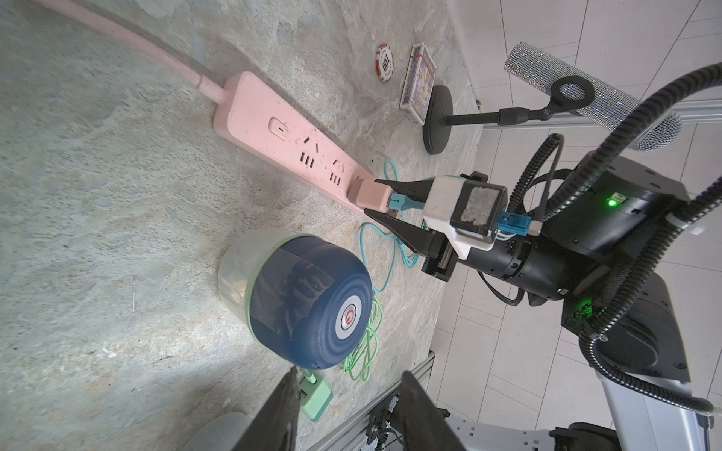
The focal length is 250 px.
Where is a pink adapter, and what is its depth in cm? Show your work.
Pixel: (366, 194)
Edges: (349, 189), (389, 198)
Apparent size = sqrt((389 - 349)**2 + (198 - 189)**2) = 41 px
Real size ~ 4.6 cm
Distance from the camera = focal length * real size / apparent size = 250 * 4.6 / 41 = 28.0 cm
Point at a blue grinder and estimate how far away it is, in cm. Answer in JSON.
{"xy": [309, 301], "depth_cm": 14.8}
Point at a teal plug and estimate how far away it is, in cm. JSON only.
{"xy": [402, 203], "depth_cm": 27.5}
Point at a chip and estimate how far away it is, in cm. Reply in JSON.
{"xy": [385, 62], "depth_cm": 32.6}
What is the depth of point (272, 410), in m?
0.071
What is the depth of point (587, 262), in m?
0.246
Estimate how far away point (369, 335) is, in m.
0.428
